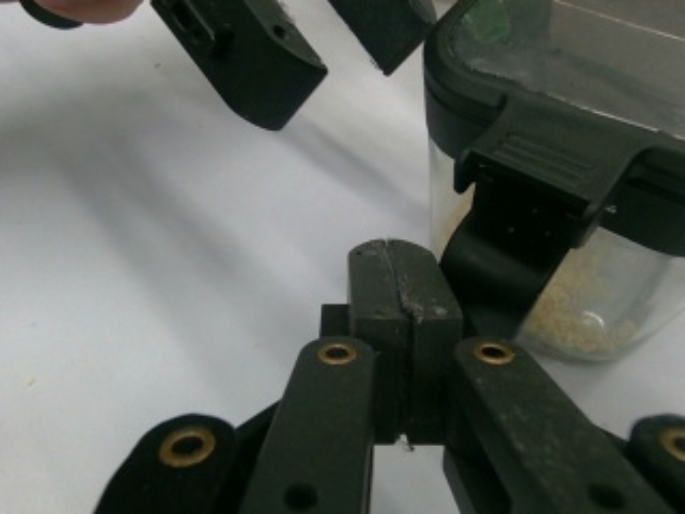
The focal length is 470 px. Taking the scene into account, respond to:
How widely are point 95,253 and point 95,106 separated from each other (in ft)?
0.322

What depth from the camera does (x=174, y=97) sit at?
9.47 inches

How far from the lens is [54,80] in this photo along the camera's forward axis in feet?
0.876

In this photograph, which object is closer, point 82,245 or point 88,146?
point 82,245

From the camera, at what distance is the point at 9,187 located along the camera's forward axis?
0.746 feet

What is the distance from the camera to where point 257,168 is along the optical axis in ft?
0.673

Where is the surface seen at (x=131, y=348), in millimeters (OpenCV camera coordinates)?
(-77, 33, 170)

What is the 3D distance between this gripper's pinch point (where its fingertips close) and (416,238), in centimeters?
6.4

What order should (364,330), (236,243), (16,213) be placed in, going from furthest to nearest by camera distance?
(16,213) > (236,243) > (364,330)

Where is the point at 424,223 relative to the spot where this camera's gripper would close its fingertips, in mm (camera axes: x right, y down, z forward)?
(20, -19, 63)

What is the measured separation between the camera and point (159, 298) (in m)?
0.179

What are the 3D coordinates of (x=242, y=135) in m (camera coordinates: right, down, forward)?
(-0.046, -0.056, 0.217)

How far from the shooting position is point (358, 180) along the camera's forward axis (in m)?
0.191

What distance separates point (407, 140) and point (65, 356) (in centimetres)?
15.9

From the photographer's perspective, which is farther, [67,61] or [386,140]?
[67,61]

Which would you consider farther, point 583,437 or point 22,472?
point 22,472

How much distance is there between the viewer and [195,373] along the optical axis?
0.160 meters

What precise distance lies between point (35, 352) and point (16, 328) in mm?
16

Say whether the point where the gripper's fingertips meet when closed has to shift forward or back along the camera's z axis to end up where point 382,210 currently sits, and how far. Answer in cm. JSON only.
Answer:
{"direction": "forward", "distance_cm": 6.9}

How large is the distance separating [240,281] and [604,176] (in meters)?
0.129

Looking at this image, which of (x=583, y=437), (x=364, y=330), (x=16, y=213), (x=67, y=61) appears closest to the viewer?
(x=583, y=437)

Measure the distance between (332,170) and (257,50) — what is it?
0.350ft

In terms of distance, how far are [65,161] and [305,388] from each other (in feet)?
0.733

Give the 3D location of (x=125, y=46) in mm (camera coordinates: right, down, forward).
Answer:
(-127, -124, 273)

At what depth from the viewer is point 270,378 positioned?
15.5 cm

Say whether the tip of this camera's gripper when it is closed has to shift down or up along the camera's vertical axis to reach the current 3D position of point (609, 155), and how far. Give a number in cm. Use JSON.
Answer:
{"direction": "up", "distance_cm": 2.5}

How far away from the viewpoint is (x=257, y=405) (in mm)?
151
